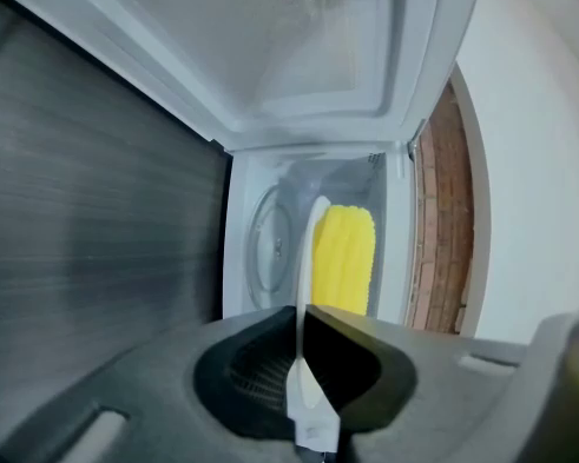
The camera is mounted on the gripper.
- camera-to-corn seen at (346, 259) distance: 5 inches.
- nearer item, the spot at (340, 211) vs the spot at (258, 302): The spot at (340, 211).
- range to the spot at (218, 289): 10 inches.
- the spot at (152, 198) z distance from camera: 6 inches.
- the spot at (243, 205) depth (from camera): 9 inches.
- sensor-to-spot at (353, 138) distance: 7 inches.
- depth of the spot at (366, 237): 5 inches.
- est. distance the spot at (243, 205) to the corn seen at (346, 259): 6 inches.
